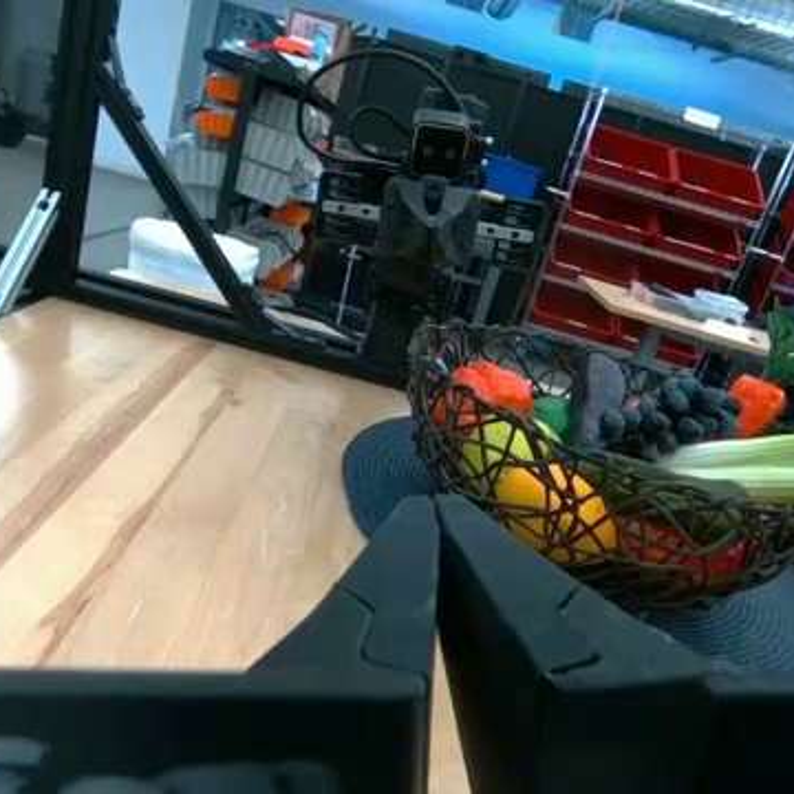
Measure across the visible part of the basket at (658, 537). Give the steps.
True size: about 25.4 cm
Edges: (411, 359), (767, 581)
Size in the image = sqrt((767 - 411)^2 + (581 - 359)^2) = 420 px
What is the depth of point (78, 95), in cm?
66.9
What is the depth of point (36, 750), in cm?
3.6
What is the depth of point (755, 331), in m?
2.621
